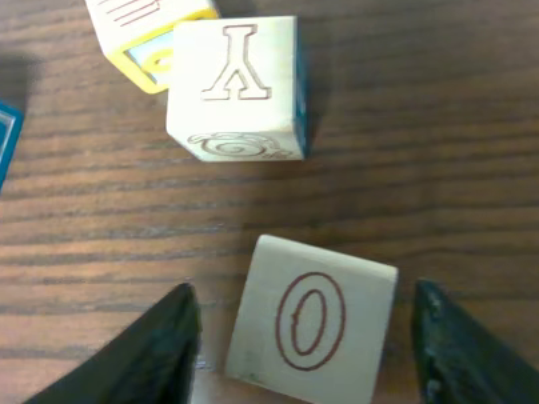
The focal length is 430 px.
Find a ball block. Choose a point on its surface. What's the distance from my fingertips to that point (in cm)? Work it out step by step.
Where the fingertips would meet: at (296, 321), depth ≈ 9.5 cm
Ball block: at (238, 116), depth ≈ 10.1 cm
Forward = object depth − fingertip depth = 10.1 − 9.5 = 0.6 cm
Right of the fingertips ≈ -1.4 cm
Down from the fingertips ≈ -4.5 cm
Distance = √(forward² + right² + down²) = √(0.6² + (-1.4)² + (-4.5)²) = 4.8 cm
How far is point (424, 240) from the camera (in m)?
0.119
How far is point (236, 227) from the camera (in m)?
0.125
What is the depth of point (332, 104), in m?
0.131
